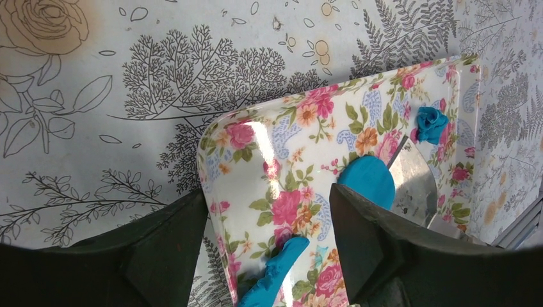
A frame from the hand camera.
distance camera point (307, 247)
A) 19.9 centimeters B) 84.6 centimeters C) 52.2 centimeters D) 32.3 centimeters
A
Determine the distance from point (129, 29) to point (324, 116).
A) 25.7 centimeters B) 12.2 centimeters C) 54.2 centimeters
B
Along the viewing direction, how far away is point (161, 204)?
A) 25.4 centimeters B) 14.1 centimeters
B
How much further away from here is point (324, 116) than point (129, 201)?
A) 5.4 centimeters B) 19.2 centimeters C) 10.2 centimeters D) 36.0 centimeters
A
Report the depth difference of point (396, 144) with respect to point (129, 29).
A) 11.9 centimeters B) 17.4 centimeters
A
